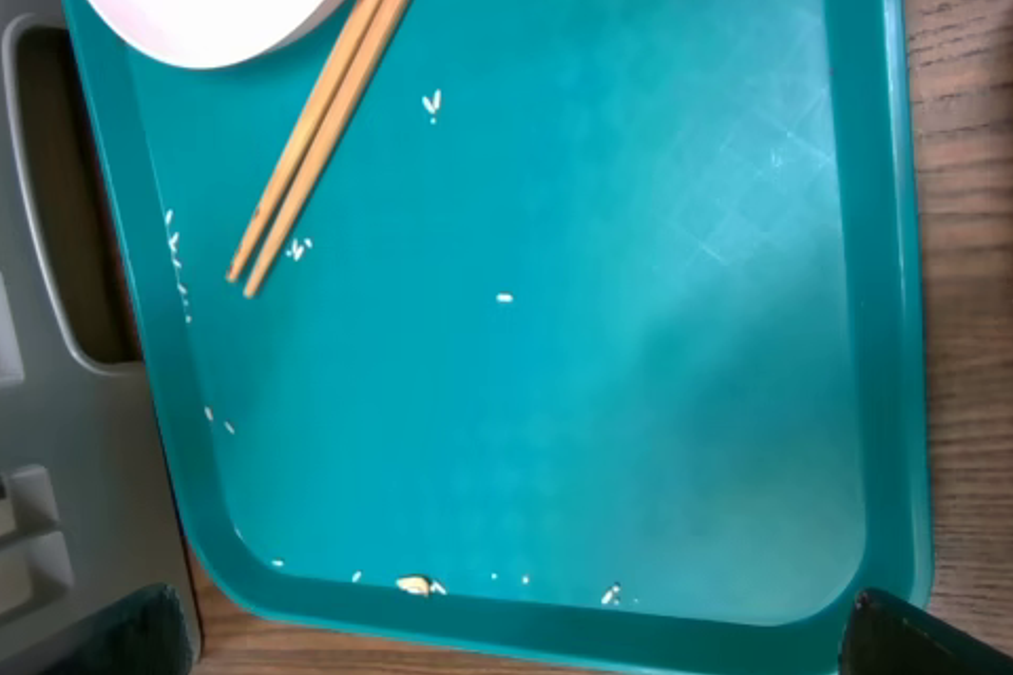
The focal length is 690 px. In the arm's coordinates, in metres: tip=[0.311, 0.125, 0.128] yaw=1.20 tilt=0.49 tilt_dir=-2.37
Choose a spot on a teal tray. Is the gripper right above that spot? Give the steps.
Teal tray: at (640, 431)
Spot straight below the gripper: (699, 398)
Gap right in the picture ≈ -0.018 m
Gap up in the picture ≈ -0.014 m
Picture right, in the arm's axes = (cos(yaw), sin(yaw)) = (cos(1.20), sin(1.20)) = (0.362, 0.932)
Picture up, in the arm's axes = (-sin(yaw), cos(yaw)) = (-0.932, 0.362)
Move = gap right × picture right + gap up × picture up = -0.018 × (0.362, 0.932) + (-0.014) × (-0.932, 0.362) = (0.007, -0.022) m
Target = tip + move = (0.311, 0.125) + (0.007, -0.022) = (0.318, 0.103) m
Distance to move = √(0.007² + (-0.022)²) = 0.023 m
Lined up (within 0.02 m)? 0.023 ≥ 0.02, so no
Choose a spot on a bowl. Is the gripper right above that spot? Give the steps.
Bowl: at (195, 30)
Spot straight below the gripper: (699, 398)
Gap right in the picture ≈ -0.195 m
Gap up in the picture ≈ 0.123 m
Picture right, in the arm's axes = (cos(yaw), sin(yaw)) = (cos(1.20), sin(1.20)) = (0.362, 0.932)
Picture up, in the arm's axes = (-sin(yaw), cos(yaw)) = (-0.932, 0.362)
Move = gap right × picture right + gap up × picture up = -0.195 × (0.362, 0.932) + 0.123 × (-0.932, 0.362) = (-0.185, -0.137) m
Target = tip + move = (0.311, 0.125) + (-0.185, -0.137) = (0.126, -0.012) m
Distance to move = √((-0.185)² + (-0.137)²) = 0.230 m
Lined up (within 0.02 m)? 0.230 ≥ 0.02, so no
